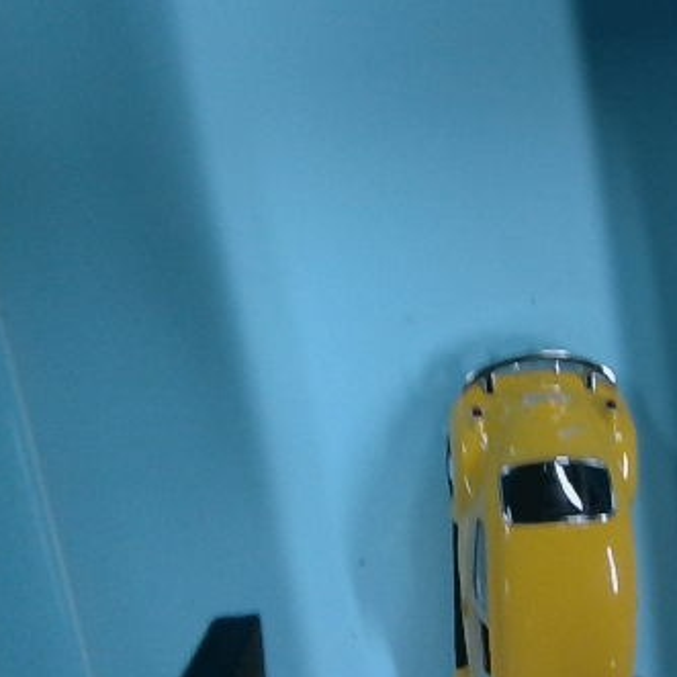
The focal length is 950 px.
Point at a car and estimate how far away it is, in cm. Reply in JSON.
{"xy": [543, 463], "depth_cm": 22.8}
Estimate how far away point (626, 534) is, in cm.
23.0
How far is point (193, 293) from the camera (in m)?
0.242
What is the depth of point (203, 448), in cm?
24.8
